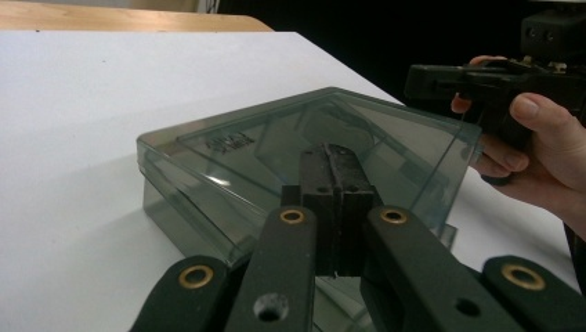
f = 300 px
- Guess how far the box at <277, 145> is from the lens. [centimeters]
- 20.1 centimeters.
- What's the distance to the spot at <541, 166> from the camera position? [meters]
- 0.262 meters.
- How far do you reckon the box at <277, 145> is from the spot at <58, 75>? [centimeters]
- 17.2 centimeters.
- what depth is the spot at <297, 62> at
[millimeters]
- 434 millimeters.
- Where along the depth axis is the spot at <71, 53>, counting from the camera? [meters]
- 0.243 meters.
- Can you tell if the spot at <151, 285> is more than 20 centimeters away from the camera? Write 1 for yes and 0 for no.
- 0
